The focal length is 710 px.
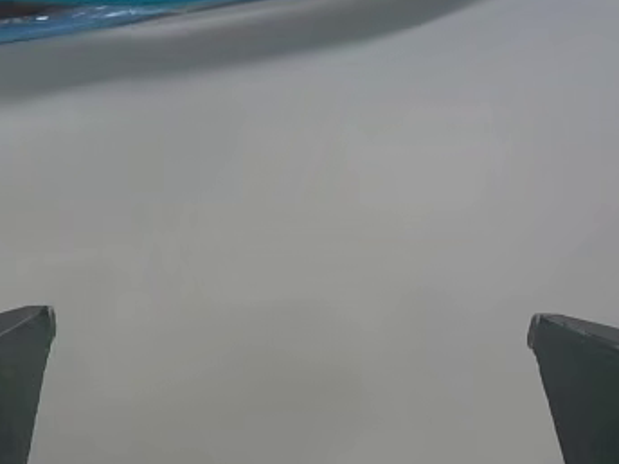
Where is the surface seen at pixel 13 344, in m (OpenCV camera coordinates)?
(-0.035, 0.013, 0.082)

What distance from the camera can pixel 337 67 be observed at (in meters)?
0.203

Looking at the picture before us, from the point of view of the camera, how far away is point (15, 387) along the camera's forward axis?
81 mm

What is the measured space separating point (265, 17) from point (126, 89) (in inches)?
1.80

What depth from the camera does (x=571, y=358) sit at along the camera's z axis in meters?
0.093

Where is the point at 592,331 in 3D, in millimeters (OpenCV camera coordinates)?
(36, 13, 92)

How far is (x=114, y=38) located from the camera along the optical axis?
0.677 ft

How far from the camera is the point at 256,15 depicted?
21.0cm

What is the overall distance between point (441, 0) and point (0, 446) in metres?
0.183

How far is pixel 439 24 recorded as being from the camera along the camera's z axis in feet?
0.693

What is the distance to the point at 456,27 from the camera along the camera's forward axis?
21.1cm

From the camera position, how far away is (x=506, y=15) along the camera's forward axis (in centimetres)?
21.3

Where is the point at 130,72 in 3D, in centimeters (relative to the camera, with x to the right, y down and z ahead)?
(-5.1, -4.5, 20.1)

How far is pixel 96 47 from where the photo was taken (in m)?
0.205
